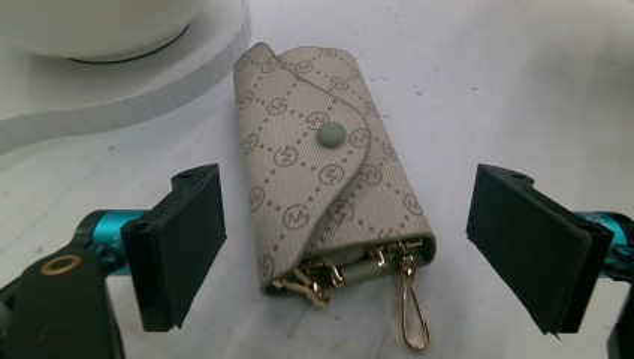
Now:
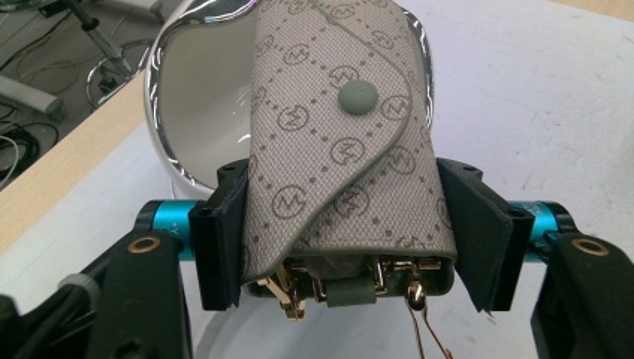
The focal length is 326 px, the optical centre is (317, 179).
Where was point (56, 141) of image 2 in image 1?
out of view
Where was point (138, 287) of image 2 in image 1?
on the gripper
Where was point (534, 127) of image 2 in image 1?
[374, 18]
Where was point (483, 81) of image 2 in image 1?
out of view
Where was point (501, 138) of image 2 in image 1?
[341, 24]
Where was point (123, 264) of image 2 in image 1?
on the gripper
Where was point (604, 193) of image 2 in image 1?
[431, 64]
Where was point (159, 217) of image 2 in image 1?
on the gripper
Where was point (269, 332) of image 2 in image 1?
[18, 190]
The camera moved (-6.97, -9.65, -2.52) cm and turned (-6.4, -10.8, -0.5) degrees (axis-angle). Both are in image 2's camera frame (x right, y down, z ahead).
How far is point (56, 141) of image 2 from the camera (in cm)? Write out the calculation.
Same point in image 1: out of view, so can't triangulate
Depth ≈ 111.0 cm
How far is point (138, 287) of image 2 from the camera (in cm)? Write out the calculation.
Same point in image 1: it moves with the camera, so can't triangulate
Depth ≈ 5.7 cm
